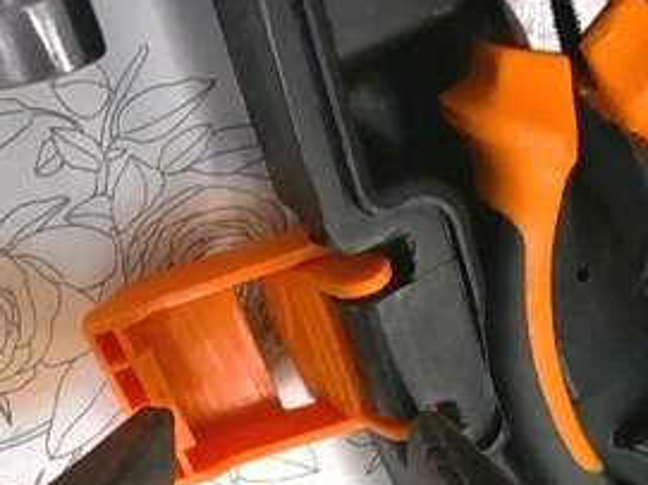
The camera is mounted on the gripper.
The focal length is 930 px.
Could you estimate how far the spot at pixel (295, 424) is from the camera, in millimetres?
162mm
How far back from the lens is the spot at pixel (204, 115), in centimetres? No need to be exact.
15cm
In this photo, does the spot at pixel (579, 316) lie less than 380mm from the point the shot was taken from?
yes
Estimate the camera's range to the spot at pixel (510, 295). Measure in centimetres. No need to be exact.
15cm
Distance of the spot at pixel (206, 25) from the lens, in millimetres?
151mm
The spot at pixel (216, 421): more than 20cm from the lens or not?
no
